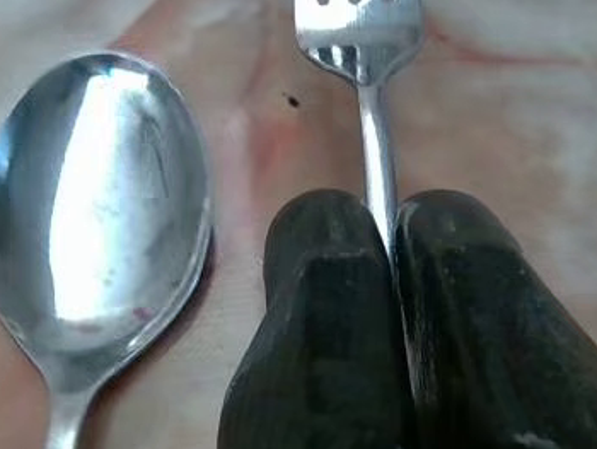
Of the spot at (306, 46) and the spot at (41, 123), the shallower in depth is the spot at (41, 123).
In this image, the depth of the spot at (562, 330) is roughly 3in.
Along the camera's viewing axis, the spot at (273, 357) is 3in out.
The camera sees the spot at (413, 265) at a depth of 3in.
